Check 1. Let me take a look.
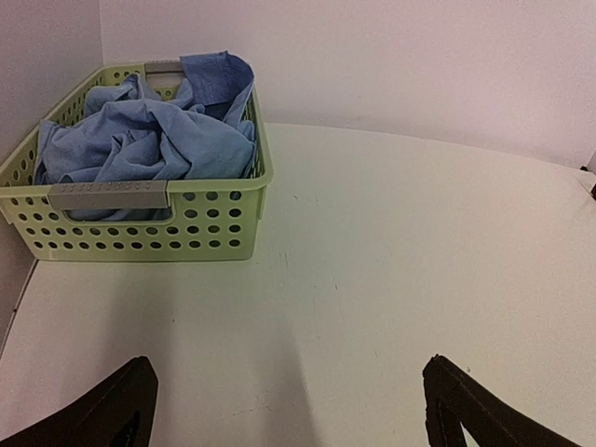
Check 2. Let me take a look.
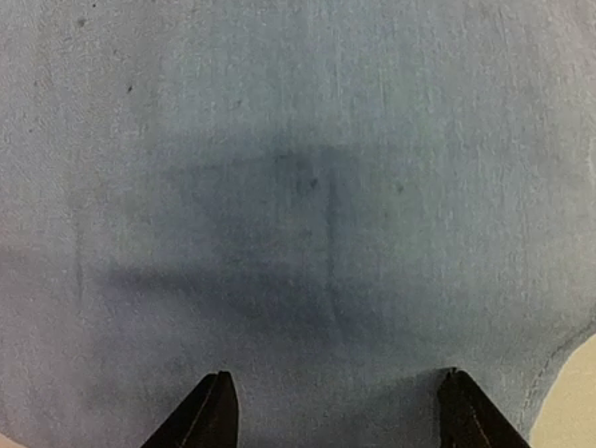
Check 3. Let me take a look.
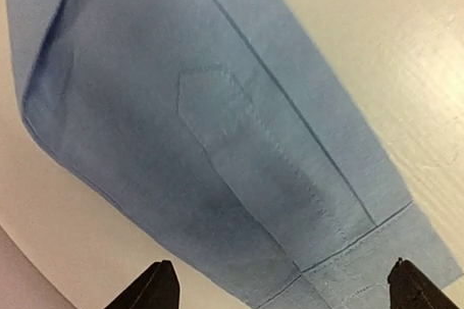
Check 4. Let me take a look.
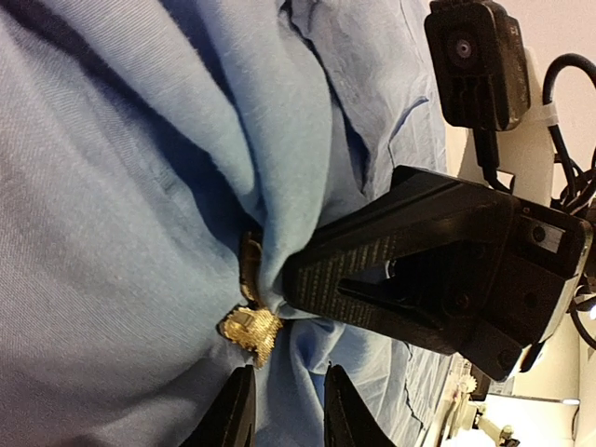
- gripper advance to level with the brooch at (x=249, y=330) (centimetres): 0.9
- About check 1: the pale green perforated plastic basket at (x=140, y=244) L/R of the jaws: left
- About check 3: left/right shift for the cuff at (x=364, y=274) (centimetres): right 4.1
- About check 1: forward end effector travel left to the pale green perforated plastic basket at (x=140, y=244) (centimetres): 12.6
